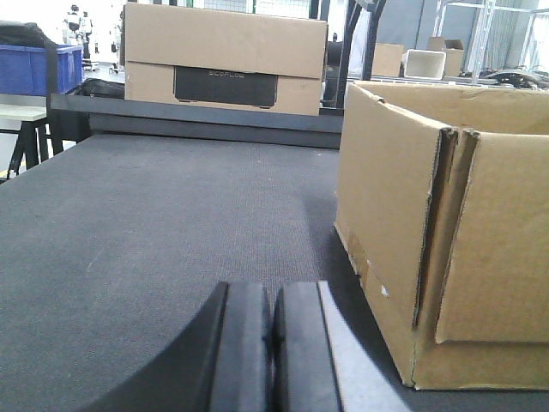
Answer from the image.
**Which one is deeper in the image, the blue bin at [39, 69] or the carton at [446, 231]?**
blue bin

